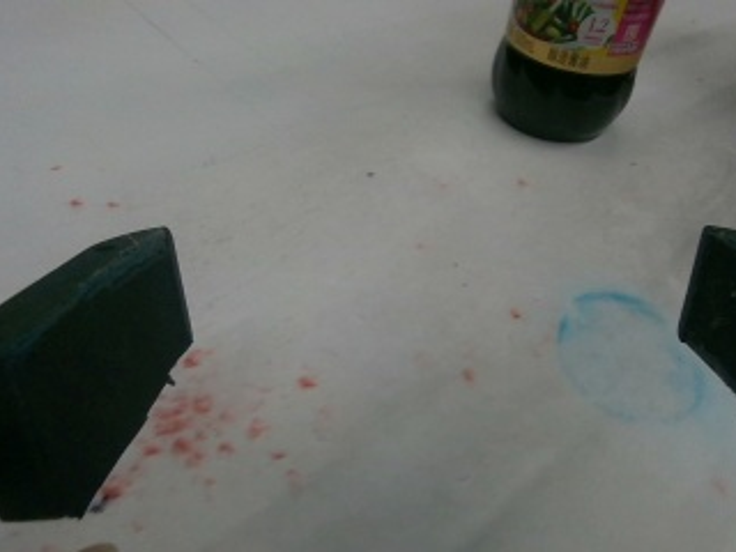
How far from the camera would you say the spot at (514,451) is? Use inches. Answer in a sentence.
From the viewpoint of this photo, the spot at (514,451) is 5.0 inches away.
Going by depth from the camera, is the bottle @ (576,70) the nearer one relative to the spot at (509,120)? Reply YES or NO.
YES
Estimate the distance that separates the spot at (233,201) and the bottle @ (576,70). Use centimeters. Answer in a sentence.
The straight-line distance between the spot at (233,201) and the bottle @ (576,70) is 15.1 centimeters.
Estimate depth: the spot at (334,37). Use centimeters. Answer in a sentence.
Relative to the camera, the spot at (334,37) sits at a depth of 29.4 centimeters.
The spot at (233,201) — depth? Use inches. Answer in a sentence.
The spot at (233,201) sits 7.4 inches from the camera.
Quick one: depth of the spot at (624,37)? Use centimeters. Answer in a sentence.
The spot at (624,37) is at a depth of 19.1 centimeters.
